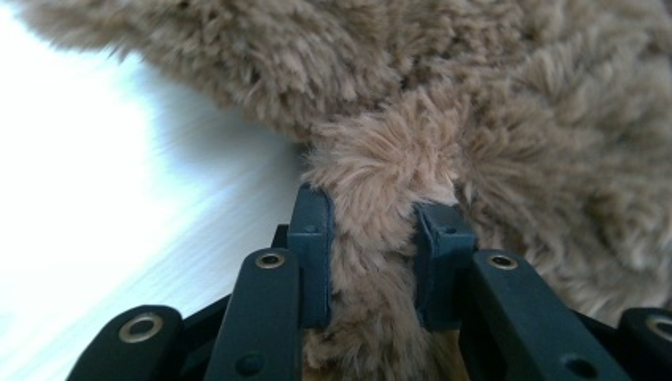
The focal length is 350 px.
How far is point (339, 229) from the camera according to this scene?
9.2 cm

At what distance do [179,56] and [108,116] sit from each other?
3.01 inches

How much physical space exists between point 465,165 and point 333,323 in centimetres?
6.2

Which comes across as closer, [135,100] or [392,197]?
[392,197]

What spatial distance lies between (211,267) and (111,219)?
4.6 centimetres

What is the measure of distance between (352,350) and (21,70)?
179 millimetres

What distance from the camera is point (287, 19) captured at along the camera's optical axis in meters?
0.096

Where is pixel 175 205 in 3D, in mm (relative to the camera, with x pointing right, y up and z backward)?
(-69, -6, -148)

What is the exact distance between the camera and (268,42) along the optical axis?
0.096 meters

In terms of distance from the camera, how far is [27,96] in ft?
0.481

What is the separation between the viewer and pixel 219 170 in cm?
15.3

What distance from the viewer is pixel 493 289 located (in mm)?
63

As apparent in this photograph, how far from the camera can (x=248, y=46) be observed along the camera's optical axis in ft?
0.318

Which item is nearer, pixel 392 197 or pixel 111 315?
pixel 392 197

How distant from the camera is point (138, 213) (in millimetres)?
145

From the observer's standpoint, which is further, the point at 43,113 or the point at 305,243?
the point at 43,113

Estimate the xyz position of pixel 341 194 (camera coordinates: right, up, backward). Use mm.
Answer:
(2, -1, -95)
